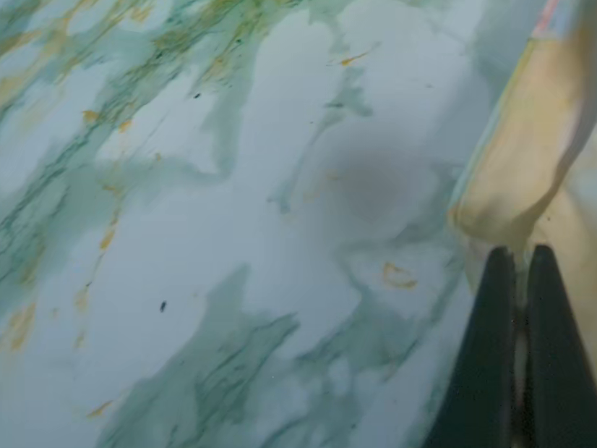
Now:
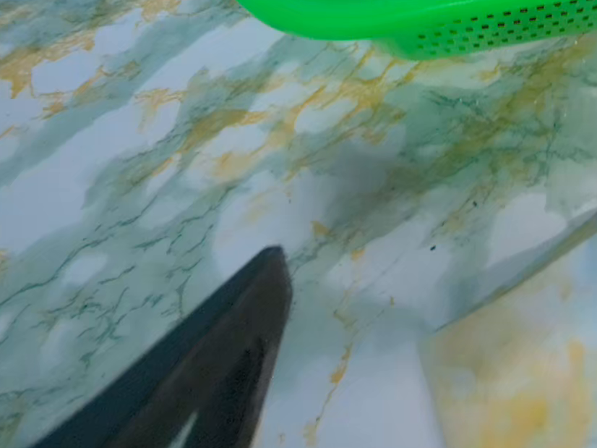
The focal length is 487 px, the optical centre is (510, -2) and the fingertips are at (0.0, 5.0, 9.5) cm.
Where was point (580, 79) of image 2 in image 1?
out of view
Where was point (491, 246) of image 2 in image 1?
[255, 74]
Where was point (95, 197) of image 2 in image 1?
out of view
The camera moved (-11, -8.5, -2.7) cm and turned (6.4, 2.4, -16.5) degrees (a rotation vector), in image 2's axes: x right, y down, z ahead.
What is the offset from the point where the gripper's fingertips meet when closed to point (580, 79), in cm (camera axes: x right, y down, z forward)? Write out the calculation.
Match in image 1: out of view, so can't triangulate
Depth ≈ 25.6 cm
Right of the camera ≈ 3.6 cm
Down from the camera ≈ 4.0 cm
From the fingertips = (right, down, depth) - fingertips = (3.6, 4.0, 25.6) - (0.0, 5.0, 9.5) = (3.6, -1.0, 16.1) cm
Would the fingertips close on that exact spot? no
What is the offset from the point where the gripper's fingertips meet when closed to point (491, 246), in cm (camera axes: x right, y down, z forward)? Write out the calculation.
Match in image 1: (255, 74)
Lens distortion: small
Without the rotation = (255, 74) rotated by (-6.4, -2.4, 16.5) degrees = (205, 50)
Shift in x = 205 - 491 = -286 px
Pixels from centre = 205 - 510 = -305 px
Depth = (focal length * move right - pixels from centre * move ahead) / shift = (487 * (-11) - (-305) * (-2.7)) / (-286) = (-5357 - 823.5) / (-286) = -6180.5 / (-286) = 21.6 cm
Right of the camera ≈ -0.9 cm
Down from the camera ≈ 10.3 cm
From the fingertips = (right, down, depth) - fingertips = (-0.9, 10.3, 21.6) - (0.0, 5.0, 9.5) = (-0.9, 5.3, 12.1) cm
Would the fingertips close on that exact spot? no
